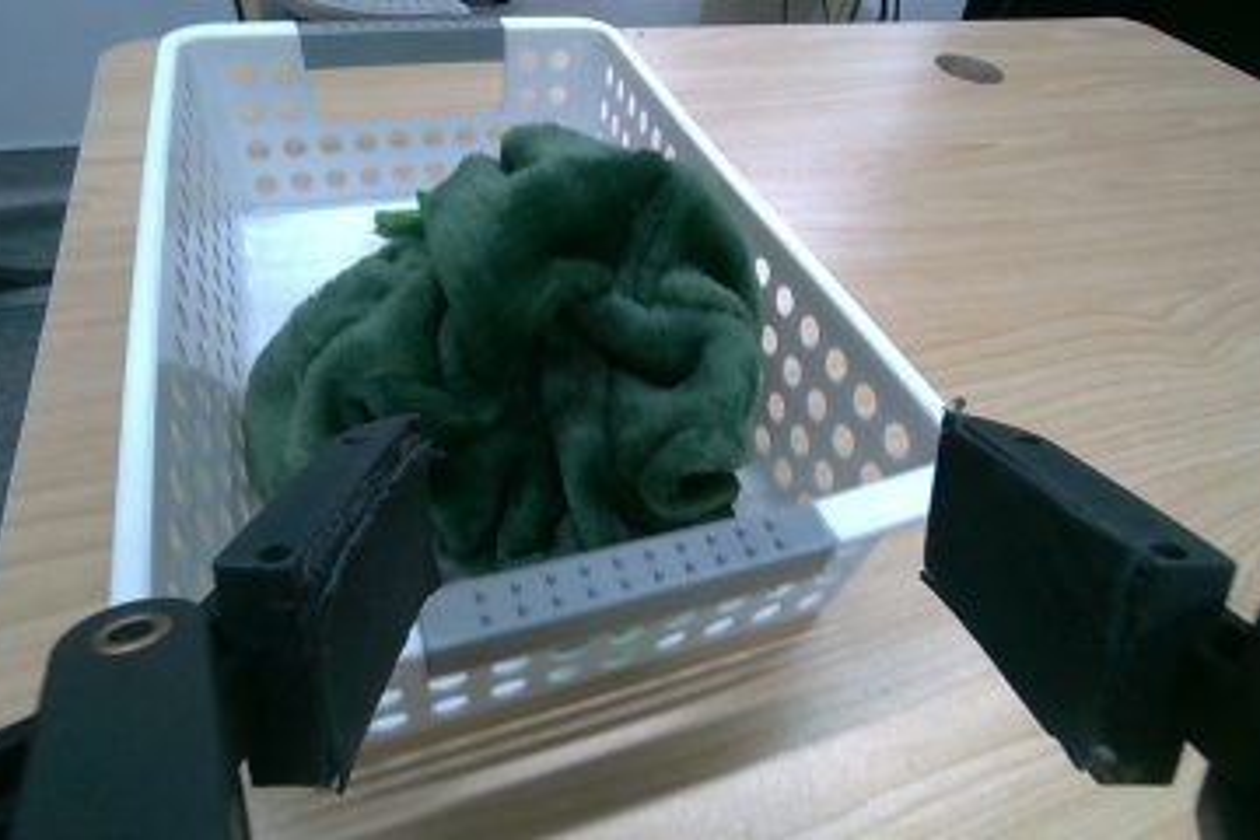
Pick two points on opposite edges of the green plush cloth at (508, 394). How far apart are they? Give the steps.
Real size ≈ 11.4 cm
Edges: (452, 553), (598, 141)
Size in pixels = √((598 - 452)² + (553 - 141)²) = 437 px
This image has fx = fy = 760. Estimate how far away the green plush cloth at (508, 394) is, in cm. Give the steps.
Distance = focal length · real size / size in pixels = 760 · 11.4 / 437 = 19.8 cm
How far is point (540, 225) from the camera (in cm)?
17.6
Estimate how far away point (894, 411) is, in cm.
18.7
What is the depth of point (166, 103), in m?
0.23
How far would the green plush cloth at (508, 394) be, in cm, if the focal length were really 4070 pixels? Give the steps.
Distance = focal length · real size / size in pixels = 4070 · 11.4 / 437 = 106.2 cm
